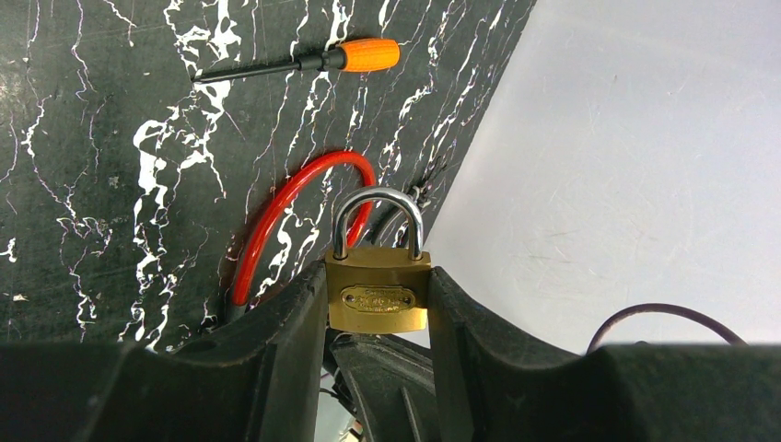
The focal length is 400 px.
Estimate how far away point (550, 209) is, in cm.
65.3
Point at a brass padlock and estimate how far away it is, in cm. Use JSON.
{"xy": [375, 275], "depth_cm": 14.0}
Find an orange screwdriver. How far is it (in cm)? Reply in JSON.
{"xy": [369, 54], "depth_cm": 33.4}
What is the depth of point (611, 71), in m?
0.587
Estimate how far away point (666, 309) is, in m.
0.586
